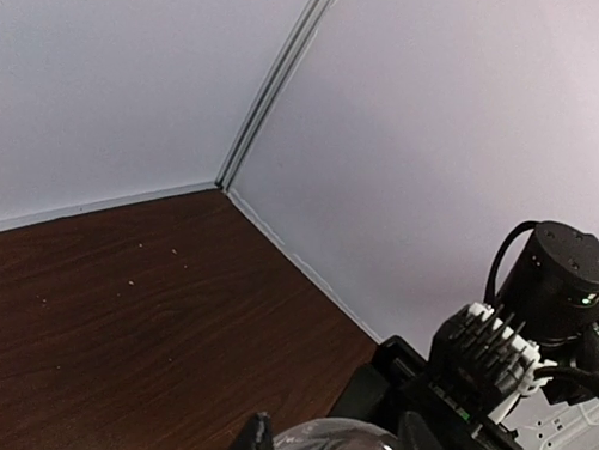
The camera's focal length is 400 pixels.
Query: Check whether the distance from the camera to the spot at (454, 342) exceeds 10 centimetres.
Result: yes
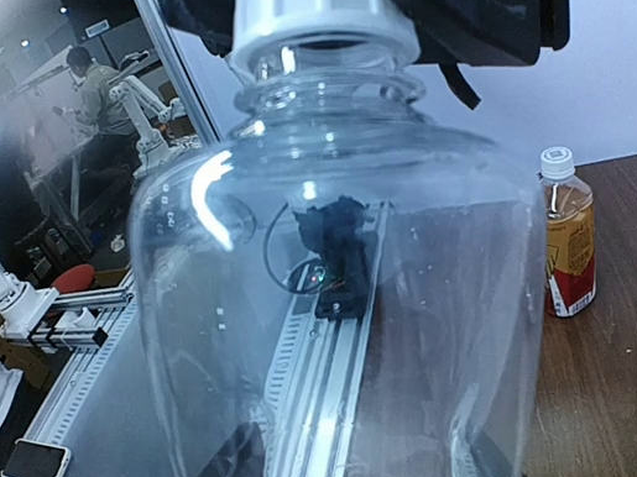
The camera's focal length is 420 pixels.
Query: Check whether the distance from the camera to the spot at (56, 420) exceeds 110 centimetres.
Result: no
